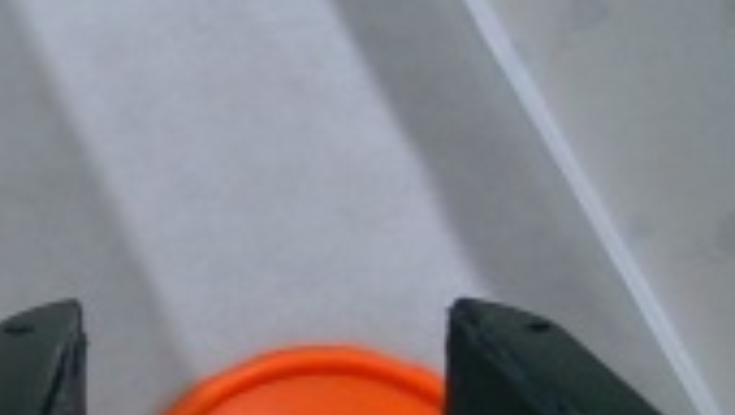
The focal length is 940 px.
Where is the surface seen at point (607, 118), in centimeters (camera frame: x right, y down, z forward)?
(9.0, -3.3, 39.5)

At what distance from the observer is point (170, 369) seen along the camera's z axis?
32.0 cm

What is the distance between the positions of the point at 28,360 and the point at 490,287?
0.304 metres

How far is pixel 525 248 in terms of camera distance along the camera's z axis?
390mm

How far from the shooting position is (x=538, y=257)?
0.390m

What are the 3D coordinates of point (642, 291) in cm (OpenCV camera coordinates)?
(10.6, 3.5, 39.7)

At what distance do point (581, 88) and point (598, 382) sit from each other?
32.6 centimetres

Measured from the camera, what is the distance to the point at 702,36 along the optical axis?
35.3cm

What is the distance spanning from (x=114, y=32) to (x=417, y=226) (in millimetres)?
140

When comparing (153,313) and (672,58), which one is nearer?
(153,313)

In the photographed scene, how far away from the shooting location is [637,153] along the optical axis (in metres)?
0.389

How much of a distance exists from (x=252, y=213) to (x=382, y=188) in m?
0.054

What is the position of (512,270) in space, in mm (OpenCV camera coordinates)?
(55, 25, 384)

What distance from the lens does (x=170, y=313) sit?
328mm

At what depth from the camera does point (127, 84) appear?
35.8cm

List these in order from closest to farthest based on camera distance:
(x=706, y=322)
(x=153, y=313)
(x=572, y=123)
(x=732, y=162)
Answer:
(x=153, y=313) → (x=732, y=162) → (x=706, y=322) → (x=572, y=123)

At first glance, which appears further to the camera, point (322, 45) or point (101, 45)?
point (322, 45)

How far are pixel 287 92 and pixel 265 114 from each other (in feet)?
0.045

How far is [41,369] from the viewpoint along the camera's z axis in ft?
0.273

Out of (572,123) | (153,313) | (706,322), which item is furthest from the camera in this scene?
(572,123)

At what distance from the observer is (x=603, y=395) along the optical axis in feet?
0.277

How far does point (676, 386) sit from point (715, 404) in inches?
0.60

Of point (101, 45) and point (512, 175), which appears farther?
point (512, 175)
